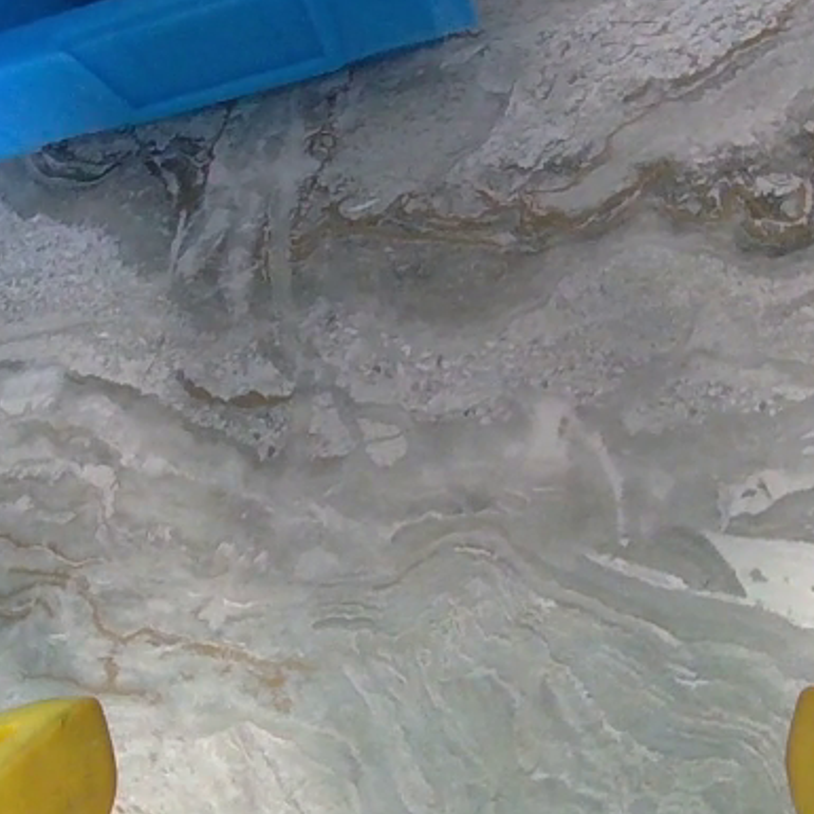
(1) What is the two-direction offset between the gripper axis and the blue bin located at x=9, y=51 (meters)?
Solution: Move 0.123m left and 0.068m up.
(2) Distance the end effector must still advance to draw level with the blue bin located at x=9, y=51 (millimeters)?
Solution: 186mm ahead.
